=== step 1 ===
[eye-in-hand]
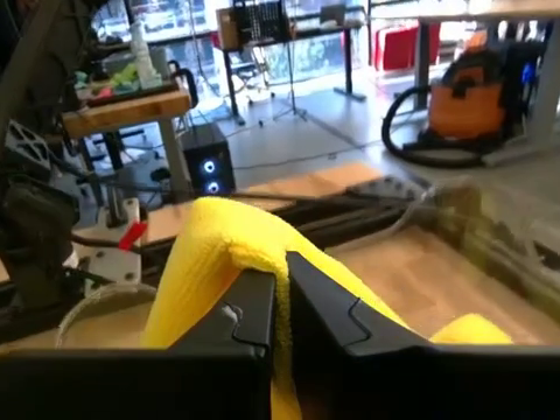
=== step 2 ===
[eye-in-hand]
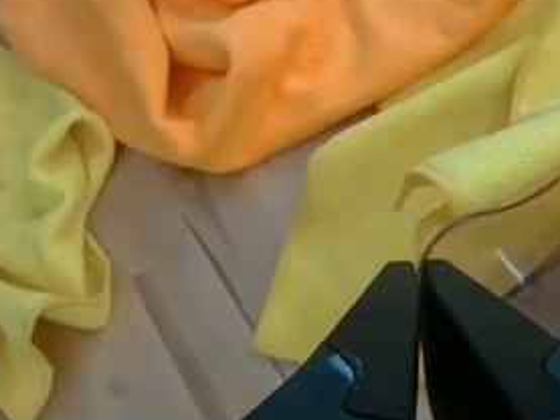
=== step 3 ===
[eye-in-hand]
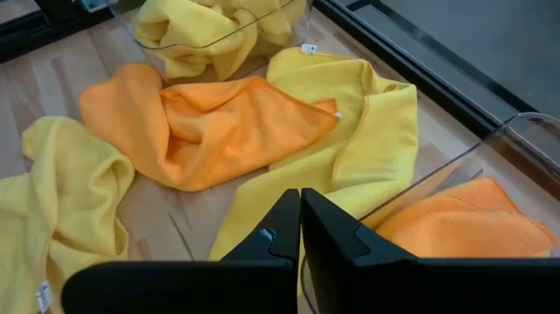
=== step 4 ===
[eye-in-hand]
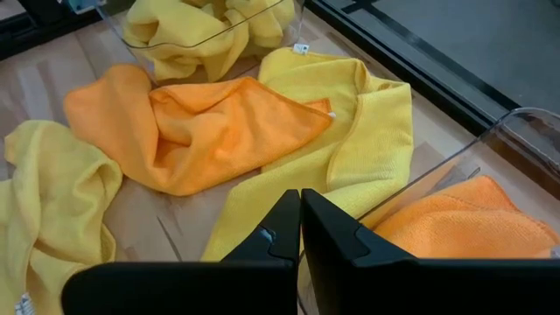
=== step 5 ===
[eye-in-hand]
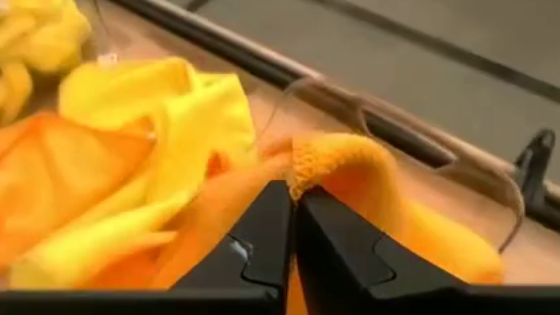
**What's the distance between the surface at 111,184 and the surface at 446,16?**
171.6 centimetres.

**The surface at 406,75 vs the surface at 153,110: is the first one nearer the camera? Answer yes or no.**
No.

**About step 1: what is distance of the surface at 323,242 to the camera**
38.4 centimetres.

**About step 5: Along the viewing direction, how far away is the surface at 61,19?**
42.8 centimetres.

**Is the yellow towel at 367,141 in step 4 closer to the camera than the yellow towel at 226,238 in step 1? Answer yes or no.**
No.

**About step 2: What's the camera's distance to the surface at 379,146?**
33.0 centimetres.

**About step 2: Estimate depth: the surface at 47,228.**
37.4 centimetres.

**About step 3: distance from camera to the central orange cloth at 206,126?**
31.7 centimetres.

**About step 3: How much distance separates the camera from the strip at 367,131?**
31.6 centimetres.

